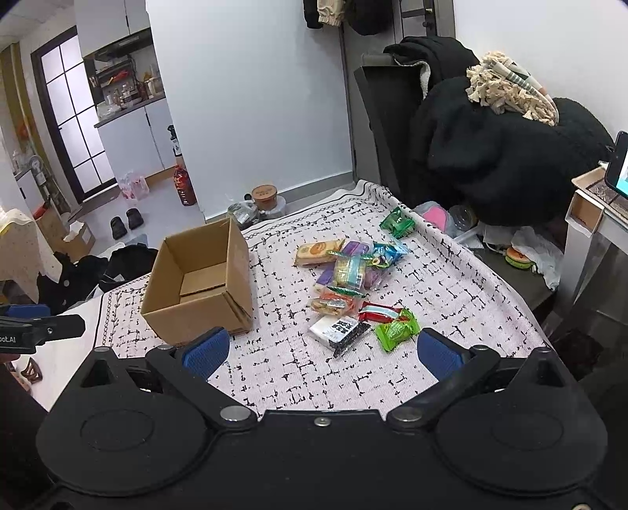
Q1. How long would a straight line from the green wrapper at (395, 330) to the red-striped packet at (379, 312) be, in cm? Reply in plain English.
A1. Close to 5.0 centimeters.

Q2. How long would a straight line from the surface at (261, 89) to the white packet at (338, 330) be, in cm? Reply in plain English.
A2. Close to 133.2 centimeters.

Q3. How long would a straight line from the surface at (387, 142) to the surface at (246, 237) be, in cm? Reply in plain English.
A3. Close to 36.2 centimeters.

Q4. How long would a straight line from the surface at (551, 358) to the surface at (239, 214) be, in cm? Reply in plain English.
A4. Close to 144.7 centimeters.

